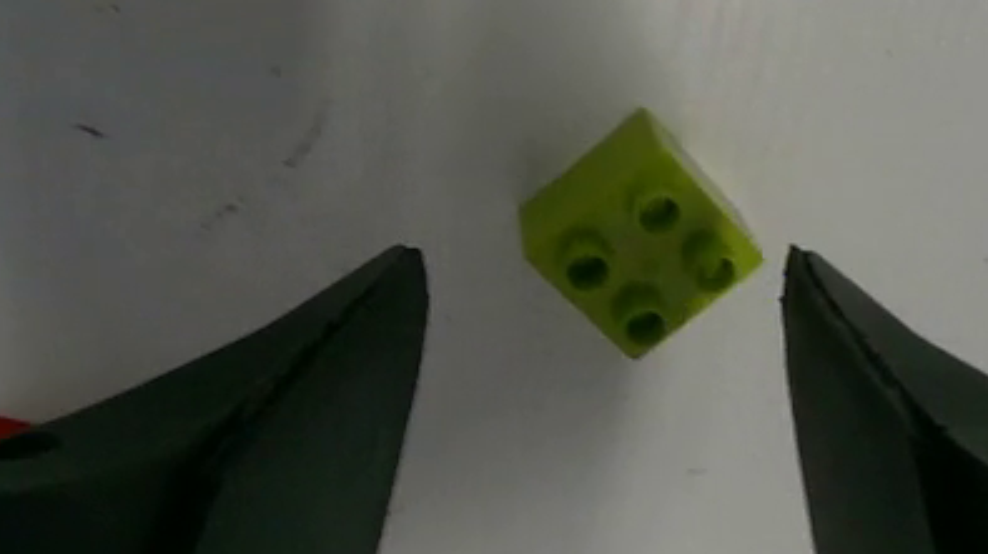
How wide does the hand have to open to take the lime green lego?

I'd put it at 3.1 centimetres.

